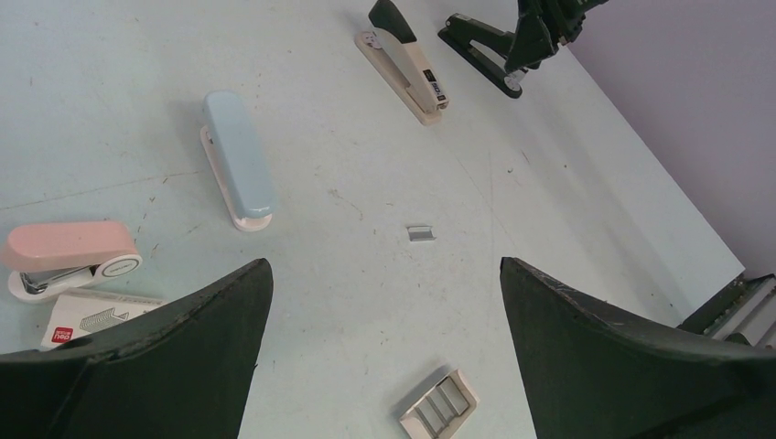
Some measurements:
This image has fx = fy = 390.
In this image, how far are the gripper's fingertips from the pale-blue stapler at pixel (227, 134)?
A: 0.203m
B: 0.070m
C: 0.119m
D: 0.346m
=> A: 0.203m
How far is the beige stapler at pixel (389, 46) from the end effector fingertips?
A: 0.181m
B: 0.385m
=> B: 0.385m
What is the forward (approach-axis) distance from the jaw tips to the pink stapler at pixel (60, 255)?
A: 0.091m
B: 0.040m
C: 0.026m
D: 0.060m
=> B: 0.040m
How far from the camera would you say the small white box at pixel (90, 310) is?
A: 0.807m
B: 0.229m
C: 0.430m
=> B: 0.229m
